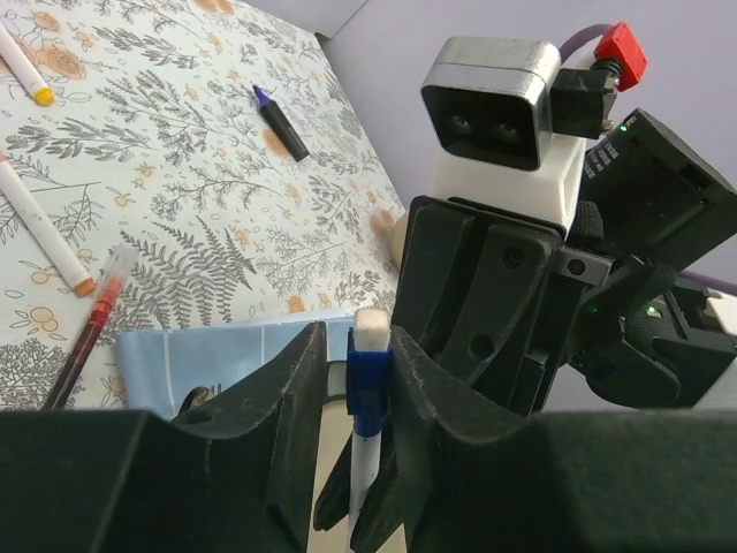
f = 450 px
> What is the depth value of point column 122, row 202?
33.4 cm
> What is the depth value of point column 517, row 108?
13.6 cm
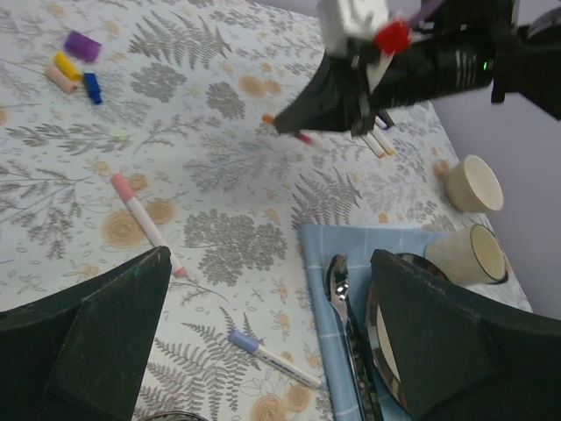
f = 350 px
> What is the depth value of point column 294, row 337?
39.3 cm
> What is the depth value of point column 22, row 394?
6.4 cm
